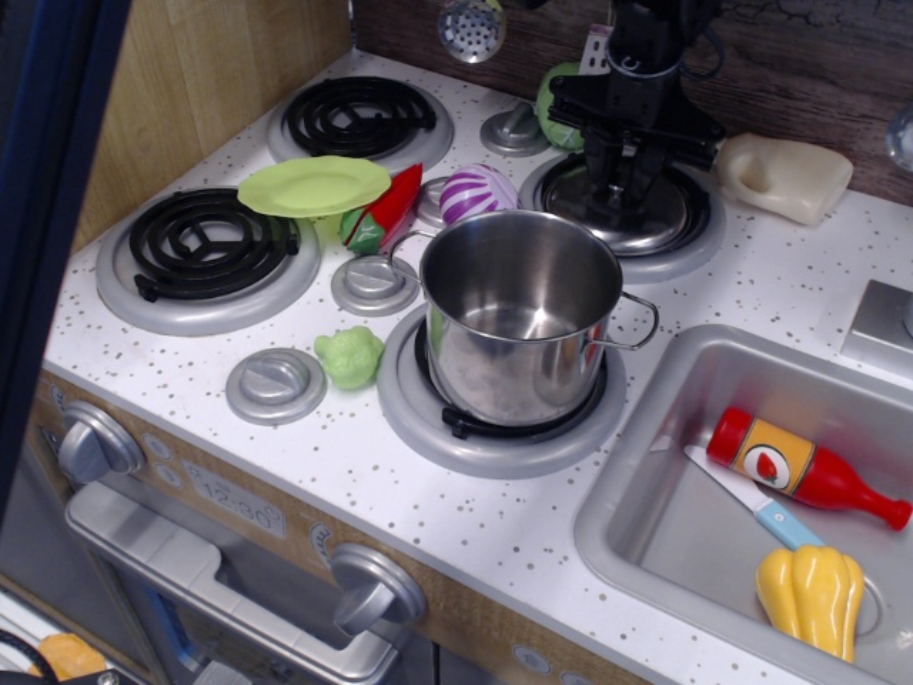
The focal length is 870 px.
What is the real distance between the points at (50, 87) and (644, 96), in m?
0.365
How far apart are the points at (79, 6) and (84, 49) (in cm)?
0.8
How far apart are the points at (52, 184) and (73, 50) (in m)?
0.025
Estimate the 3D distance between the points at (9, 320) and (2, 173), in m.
0.030
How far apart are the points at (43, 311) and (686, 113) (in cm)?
39.5
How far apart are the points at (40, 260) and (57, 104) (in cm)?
3.1
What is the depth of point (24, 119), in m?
0.154
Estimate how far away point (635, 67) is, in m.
0.443
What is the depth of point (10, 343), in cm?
17.1
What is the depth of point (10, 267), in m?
0.164
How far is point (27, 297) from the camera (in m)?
0.170
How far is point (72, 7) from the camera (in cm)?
15.3
